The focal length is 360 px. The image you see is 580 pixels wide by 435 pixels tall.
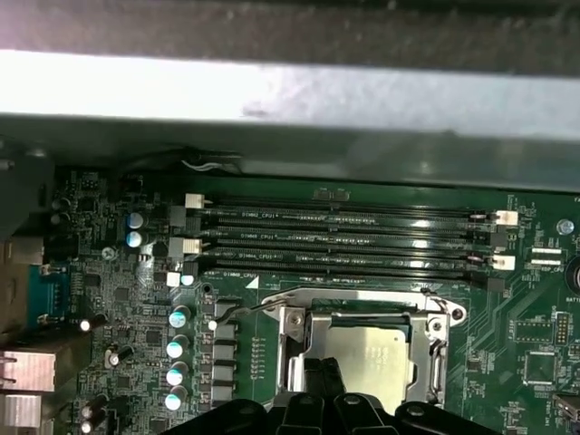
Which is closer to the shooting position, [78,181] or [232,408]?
[232,408]

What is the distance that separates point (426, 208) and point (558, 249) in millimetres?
72

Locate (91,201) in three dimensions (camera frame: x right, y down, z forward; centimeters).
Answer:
(-9.8, -1.0, 17.8)

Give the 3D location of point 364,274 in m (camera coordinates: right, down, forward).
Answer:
(0.037, 0.025, 0.177)

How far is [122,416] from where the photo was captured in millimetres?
174

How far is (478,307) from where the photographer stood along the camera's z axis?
180mm

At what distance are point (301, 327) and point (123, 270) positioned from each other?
0.304 feet

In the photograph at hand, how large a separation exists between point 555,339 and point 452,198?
0.294 ft

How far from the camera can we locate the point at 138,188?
177 mm

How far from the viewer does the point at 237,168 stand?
0.564 feet

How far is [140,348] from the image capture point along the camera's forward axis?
180mm

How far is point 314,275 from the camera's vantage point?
0.18 meters

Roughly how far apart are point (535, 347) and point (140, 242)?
20.4 centimetres

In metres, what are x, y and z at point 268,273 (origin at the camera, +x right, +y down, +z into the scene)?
(-0.010, 0.025, 0.178)

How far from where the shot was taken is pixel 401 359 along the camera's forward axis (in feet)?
0.56

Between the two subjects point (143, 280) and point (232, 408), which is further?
point (143, 280)

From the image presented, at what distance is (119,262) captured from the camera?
0.18 meters

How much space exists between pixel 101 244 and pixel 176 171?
0.174ft

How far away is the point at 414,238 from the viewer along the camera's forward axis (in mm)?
176

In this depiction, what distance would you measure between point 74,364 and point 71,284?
39 mm
